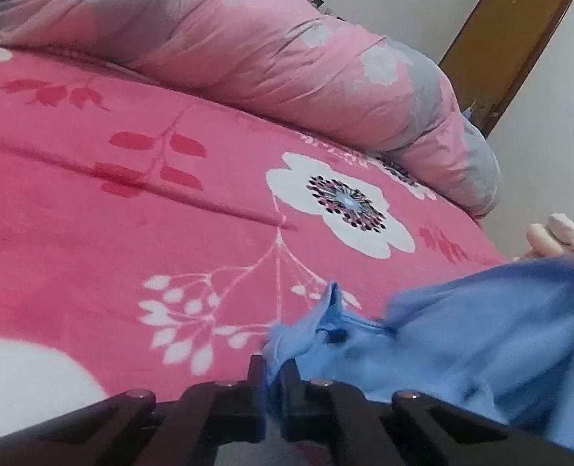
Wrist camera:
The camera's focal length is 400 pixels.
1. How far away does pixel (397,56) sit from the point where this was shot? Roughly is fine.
I'd say 30 in.
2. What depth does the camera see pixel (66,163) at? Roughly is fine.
Around 11 in.
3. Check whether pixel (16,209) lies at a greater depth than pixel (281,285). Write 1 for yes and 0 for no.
0
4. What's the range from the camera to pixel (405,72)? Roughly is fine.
I'd estimate 30 in.
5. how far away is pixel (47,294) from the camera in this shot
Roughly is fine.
I'd say 7 in.
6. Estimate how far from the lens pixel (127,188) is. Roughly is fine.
It's roughly 12 in from the lens.
